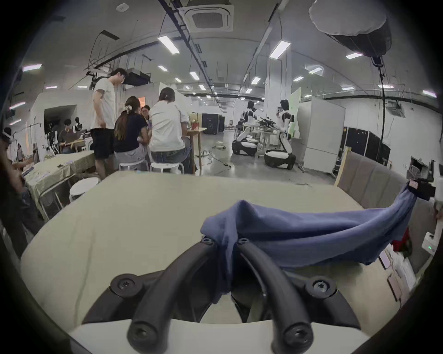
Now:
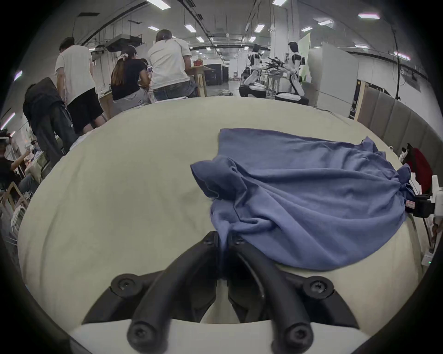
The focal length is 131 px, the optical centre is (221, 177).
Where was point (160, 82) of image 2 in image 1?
[158, 146]
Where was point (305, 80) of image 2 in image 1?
[293, 136]
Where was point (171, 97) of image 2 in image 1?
[167, 161]
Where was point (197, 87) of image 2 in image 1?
[192, 150]
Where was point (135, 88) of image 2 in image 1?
[135, 145]
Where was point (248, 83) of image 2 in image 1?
[240, 139]
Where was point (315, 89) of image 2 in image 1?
[302, 143]
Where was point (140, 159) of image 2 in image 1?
[148, 263]
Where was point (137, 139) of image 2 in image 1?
[140, 236]
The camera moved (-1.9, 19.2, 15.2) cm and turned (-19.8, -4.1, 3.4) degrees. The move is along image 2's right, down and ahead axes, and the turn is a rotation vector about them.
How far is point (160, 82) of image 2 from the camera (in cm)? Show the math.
In image 1: (158, 146)
Lens distortion: too large to triangulate
Depth by eye ≈ 85.3 cm
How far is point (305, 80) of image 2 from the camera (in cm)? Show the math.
In image 1: (293, 136)
Lens distortion: too large to triangulate
Depth by eye ≈ 210.9 cm
